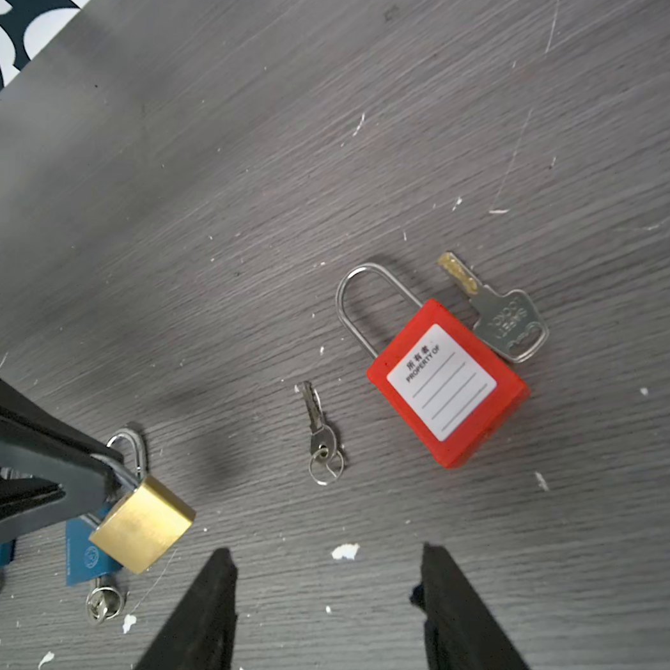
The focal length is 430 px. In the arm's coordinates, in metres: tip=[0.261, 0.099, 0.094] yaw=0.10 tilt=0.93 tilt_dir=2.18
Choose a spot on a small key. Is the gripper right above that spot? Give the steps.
Small key: at (318, 433)
Where the gripper would land: (445, 528)
Offset right in the image ≈ -0.054 m
Offset up in the image ≈ 0.035 m
Image right, in the arm's axes = (cos(yaw), sin(yaw)) = (cos(0.10), sin(0.10)) = (0.995, 0.100)
Image up, in the arm's axes = (-sin(yaw), cos(yaw)) = (-0.100, 0.995)
Move = offset right · image right + offset up · image up = -0.054 · (0.995, 0.100) + 0.035 · (-0.100, 0.995) = (-0.057, 0.029) m
Target = tip + move = (0.261, 0.099) + (-0.057, 0.029) = (0.204, 0.128) m
Distance to move = √((-0.057)² + 0.029²) = 0.064 m
Lined up (within 0.02 m)? 0.064 ≥ 0.02, so no
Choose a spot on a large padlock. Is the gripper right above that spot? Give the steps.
Large padlock: at (447, 387)
Where the gripper would land: (445, 528)
Offset right in the image ≈ 0.012 m
Offset up in the image ≈ 0.046 m
Image right, in the arm's axes = (cos(yaw), sin(yaw)) = (cos(0.10), sin(0.10)) = (0.995, 0.100)
Image up, in the arm's axes = (-sin(yaw), cos(yaw)) = (-0.100, 0.995)
Move = offset right · image right + offset up · image up = 0.012 · (0.995, 0.100) + 0.046 · (-0.100, 0.995) = (0.007, 0.047) m
Target = tip + move = (0.261, 0.099) + (0.007, 0.047) = (0.268, 0.146) m
Distance to move = √(0.007² + 0.047²) = 0.048 m
Lined up (within 0.02 m)? 0.048 ≥ 0.02, so no
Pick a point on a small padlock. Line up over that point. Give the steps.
Small padlock: at (142, 524)
Where the gripper would land: (445, 528)
Offset right in the image ≈ -0.113 m
Offset up in the image ≈ 0.000 m
Image right, in the arm's axes = (cos(yaw), sin(yaw)) = (cos(0.10), sin(0.10)) = (0.995, 0.100)
Image up, in the arm's axes = (-sin(yaw), cos(yaw)) = (-0.100, 0.995)
Move = offset right · image right + offset up · image up = -0.113 · (0.995, 0.100) + 0.000 · (-0.100, 0.995) = (-0.112, -0.011) m
Target = tip + move = (0.261, 0.099) + (-0.112, -0.011) = (0.149, 0.088) m
Distance to move = √((-0.112)² + (-0.011)²) = 0.113 m
Already lined up (within 0.02 m)? 0.113 ≥ 0.02, so no
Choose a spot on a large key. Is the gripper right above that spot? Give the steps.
Large key: at (508, 324)
Where the gripper would land: (445, 528)
Offset right in the image ≈ 0.031 m
Offset up in the image ≈ 0.069 m
Image right, in the arm's axes = (cos(yaw), sin(yaw)) = (cos(0.10), sin(0.10)) = (0.995, 0.100)
Image up, in the arm's axes = (-sin(yaw), cos(yaw)) = (-0.100, 0.995)
Move = offset right · image right + offset up · image up = 0.031 · (0.995, 0.100) + 0.069 · (-0.100, 0.995) = (0.024, 0.072) m
Target = tip + move = (0.261, 0.099) + (0.024, 0.072) = (0.285, 0.171) m
Distance to move = √(0.024² + 0.072²) = 0.076 m
Lined up (within 0.02 m)? 0.076 ≥ 0.02, so no
